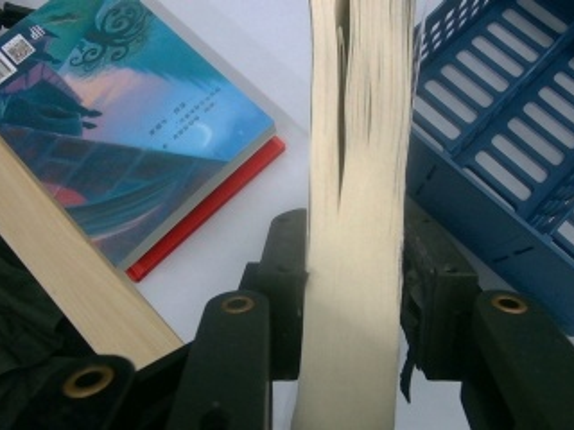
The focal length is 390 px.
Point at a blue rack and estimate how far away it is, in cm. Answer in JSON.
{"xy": [549, 174], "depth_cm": 34.6}
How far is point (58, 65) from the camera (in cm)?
33.8
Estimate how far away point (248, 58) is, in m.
0.387
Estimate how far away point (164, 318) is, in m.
0.331
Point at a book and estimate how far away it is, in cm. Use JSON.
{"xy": [128, 122], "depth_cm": 32.2}
